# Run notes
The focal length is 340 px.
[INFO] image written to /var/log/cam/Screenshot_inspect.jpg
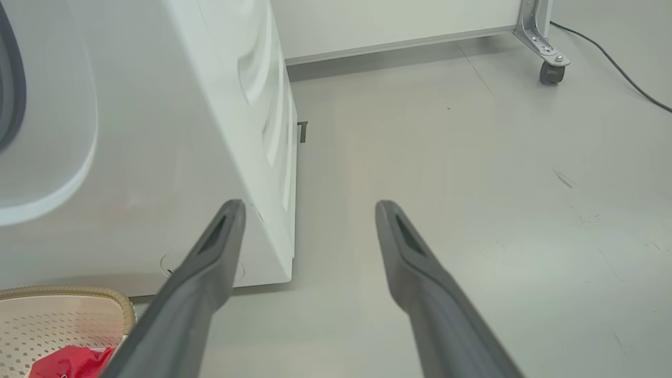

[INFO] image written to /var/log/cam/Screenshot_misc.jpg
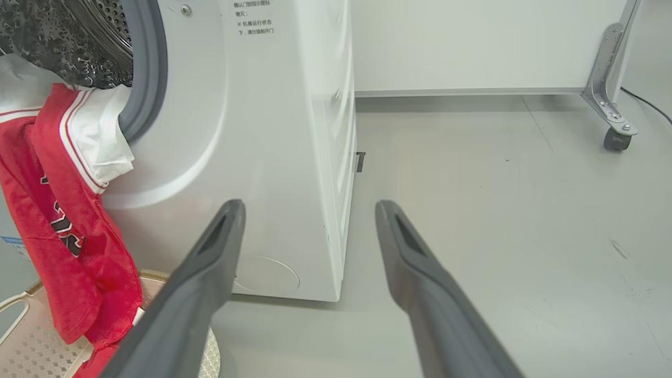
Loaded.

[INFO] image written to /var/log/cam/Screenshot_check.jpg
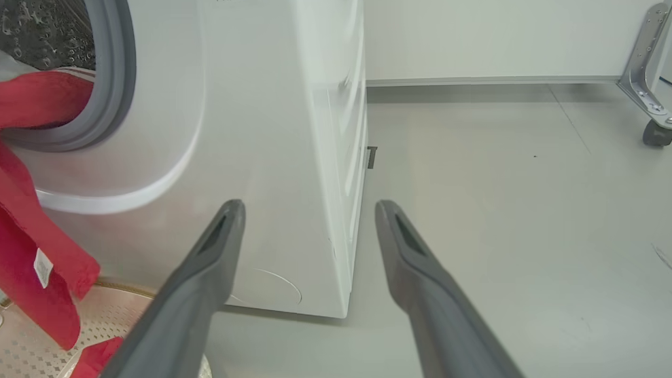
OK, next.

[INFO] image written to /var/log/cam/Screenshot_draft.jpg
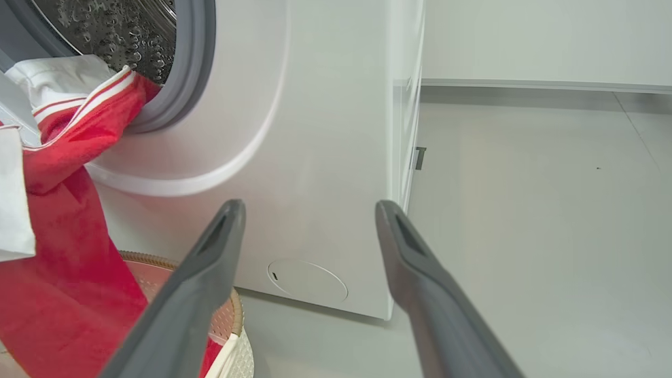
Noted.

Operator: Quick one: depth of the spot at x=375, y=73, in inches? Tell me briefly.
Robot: It's roughly 9.0in from the lens.
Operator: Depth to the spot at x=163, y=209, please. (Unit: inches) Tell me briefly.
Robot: Looks like 14.3in.
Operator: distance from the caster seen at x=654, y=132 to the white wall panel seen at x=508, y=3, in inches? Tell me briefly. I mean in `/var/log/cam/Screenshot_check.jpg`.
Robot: Roughly 14.8in.
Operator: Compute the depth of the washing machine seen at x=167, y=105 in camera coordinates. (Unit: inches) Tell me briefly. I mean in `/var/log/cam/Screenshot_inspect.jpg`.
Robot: It's 9.7in away.
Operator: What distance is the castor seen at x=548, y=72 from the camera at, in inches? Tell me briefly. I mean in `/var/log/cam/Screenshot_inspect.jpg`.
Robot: The camera is 28.3in from the castor seen at x=548, y=72.
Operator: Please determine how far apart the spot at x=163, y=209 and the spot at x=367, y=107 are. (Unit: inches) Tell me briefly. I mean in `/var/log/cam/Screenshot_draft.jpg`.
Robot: 10.5in or so.
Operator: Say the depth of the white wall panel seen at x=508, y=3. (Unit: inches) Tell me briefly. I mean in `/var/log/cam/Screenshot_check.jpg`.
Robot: Roughly 29.6in.
